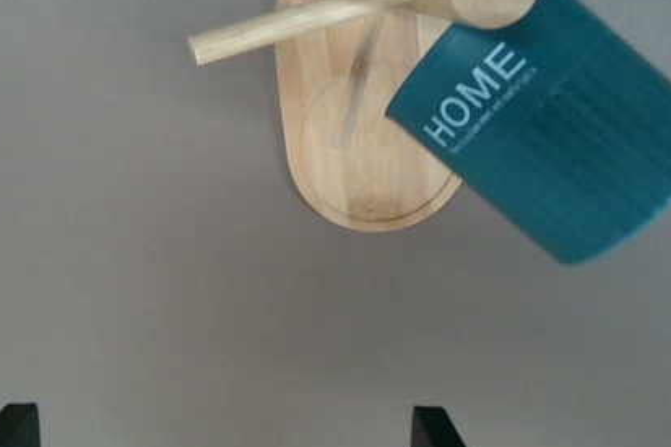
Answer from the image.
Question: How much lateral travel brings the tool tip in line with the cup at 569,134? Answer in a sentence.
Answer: In the left-right direction, the cup at 569,134 is displaced from the claw by 0.114 meters to the right.

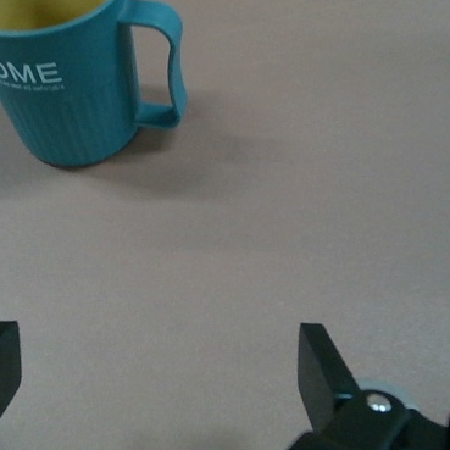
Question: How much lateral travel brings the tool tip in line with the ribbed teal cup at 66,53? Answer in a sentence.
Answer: In the left-right direction, the ribbed teal cup at 66,53 is displaced from the claw by 0.044 meters to the left.

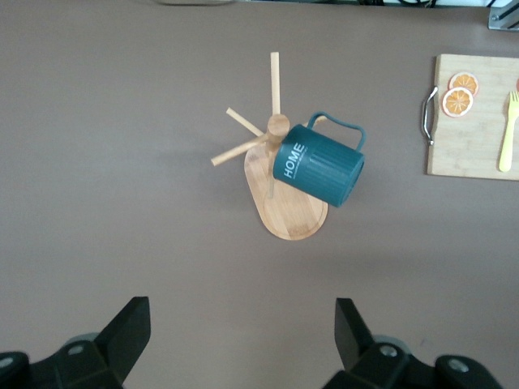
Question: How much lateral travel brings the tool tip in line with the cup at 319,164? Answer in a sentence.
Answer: In the left-right direction, the cup at 319,164 is displaced from the claw by 0.079 meters to the right.

